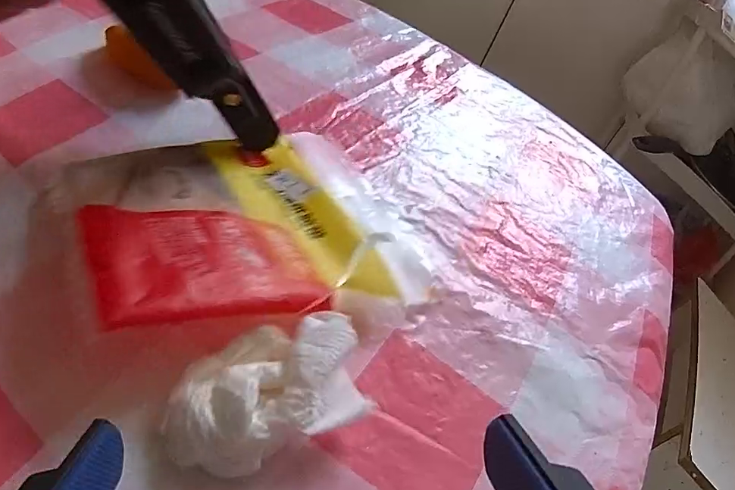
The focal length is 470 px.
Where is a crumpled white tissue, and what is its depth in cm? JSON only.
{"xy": [250, 403], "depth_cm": 11.9}
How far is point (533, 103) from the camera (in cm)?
31.1
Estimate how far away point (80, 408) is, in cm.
12.5
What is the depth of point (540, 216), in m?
0.230
